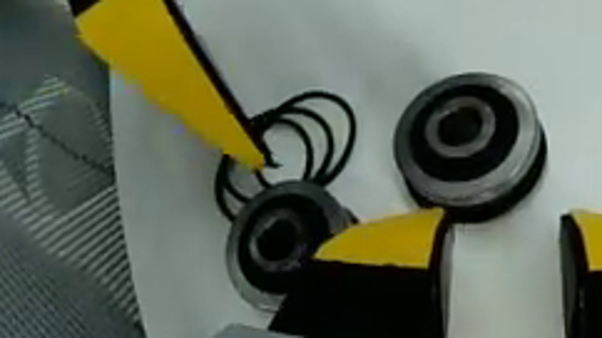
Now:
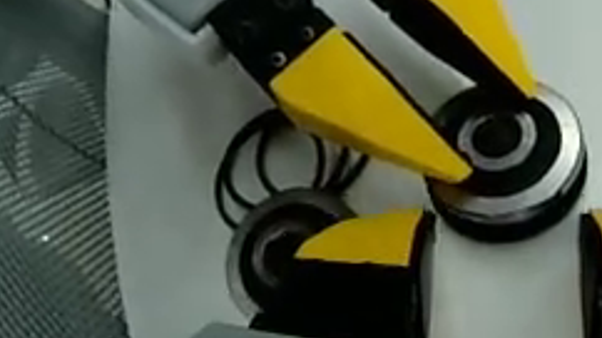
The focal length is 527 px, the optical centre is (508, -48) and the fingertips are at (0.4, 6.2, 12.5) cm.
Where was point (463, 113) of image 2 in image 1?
[431, 106]
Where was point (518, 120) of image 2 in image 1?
[479, 111]
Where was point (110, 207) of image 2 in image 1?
[122, 218]
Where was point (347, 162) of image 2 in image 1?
[333, 156]
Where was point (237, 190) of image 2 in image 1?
[235, 186]
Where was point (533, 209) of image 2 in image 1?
[491, 191]
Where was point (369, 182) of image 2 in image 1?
[351, 171]
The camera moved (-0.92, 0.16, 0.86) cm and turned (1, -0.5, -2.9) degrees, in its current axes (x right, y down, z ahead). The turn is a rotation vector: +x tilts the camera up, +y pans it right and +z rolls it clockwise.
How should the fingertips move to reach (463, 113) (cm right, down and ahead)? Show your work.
Match in image 1: (431, 106)
Lens distortion: too large to triangulate
Depth by eye ≈ 13.6 cm
Right of the camera ≈ -1.2 cm
Down from the camera ≈ 4.3 cm
From the fingertips = (right, down, depth) − fingertips = (-1.2, 4.3, 13.6) − (0.4, 6.2, 12.5) = (-1.6, -1.9, 1.1) cm
Between the fingers? no
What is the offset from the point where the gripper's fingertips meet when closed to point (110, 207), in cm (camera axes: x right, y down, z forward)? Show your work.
Match in image 1: (122, 218)
Lens distortion: too large to triangulate
Depth by eye ≈ 13.9 cm
Right of the camera ≈ -15.0 cm
Down from the camera ≈ 9.6 cm
From the fingertips = (right, down, depth) − fingertips = (-15.0, 9.6, 13.9) − (0.4, 6.2, 12.5) = (-15.4, 3.4, 1.4) cm
Between the fingers? no
